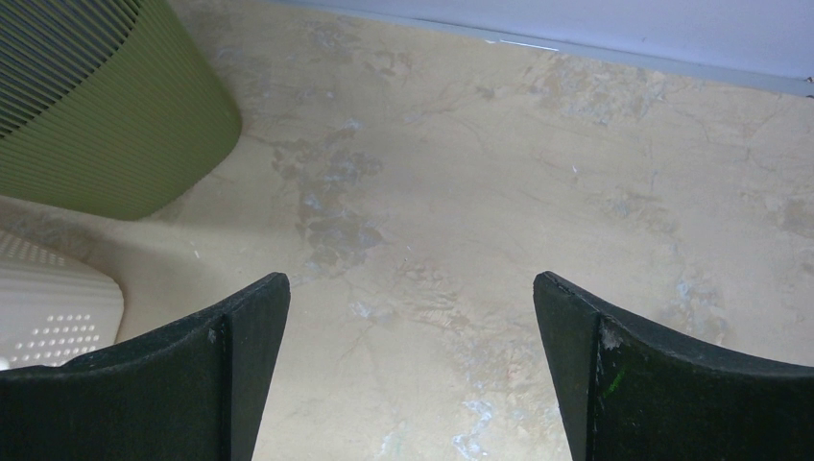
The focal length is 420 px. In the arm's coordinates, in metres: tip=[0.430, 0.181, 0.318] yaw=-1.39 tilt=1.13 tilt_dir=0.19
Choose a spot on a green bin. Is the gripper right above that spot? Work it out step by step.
Green bin: pixel (96, 105)
Going straight down, the gripper lands at: (419, 318)
Gap right in the picture ≈ -0.234 m
Gap up in the picture ≈ 0.145 m
Picture right, in the arm's axes = (cos(yaw), sin(yaw)) = (cos(-1.39), sin(-1.39)) = (0.180, -0.984)
Picture up, in the arm's axes = (-sin(yaw), cos(yaw)) = (0.984, 0.180)
Move = gap right × picture right + gap up × picture up = -0.234 × (0.180, -0.984) + 0.145 × (0.984, 0.180) = (0.101, 0.256) m
Target = tip + move = (0.430, 0.181) + (0.101, 0.256) = (0.531, 0.437) m
Length of the move = √(0.101² + 0.256²) = 0.275 m
Lined up (within 0.02 m)? 0.275 ≥ 0.02, so no
